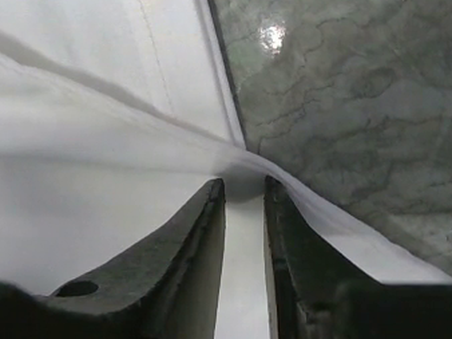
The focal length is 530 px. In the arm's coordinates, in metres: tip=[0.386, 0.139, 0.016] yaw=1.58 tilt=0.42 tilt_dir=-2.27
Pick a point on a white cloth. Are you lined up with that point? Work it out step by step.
White cloth: at (27, 97)
Spot straight below the gripper: (245, 189)
Gap right in the image ~ -0.068 m
Gap up in the image ~ 0.020 m
Image right, in the arm's axes = (cos(yaw), sin(yaw)) = (cos(1.58), sin(1.58)) = (-0.009, 1.000)
Image up, in the arm's axes = (-sin(yaw), cos(yaw)) = (-1.000, -0.009)
Move = gap right * image right + gap up * image up = -0.068 * (-0.009, 1.000) + 0.020 * (-1.000, -0.009) = (-0.019, -0.068) m
Target = tip + move = (0.386, 0.139) + (-0.019, -0.068) = (0.367, 0.071) m
Distance to move = sqrt((-0.019)**2 + (-0.068)**2) = 0.071 m
Lined up (within 0.02 m)? 0.071 >= 0.02, so no
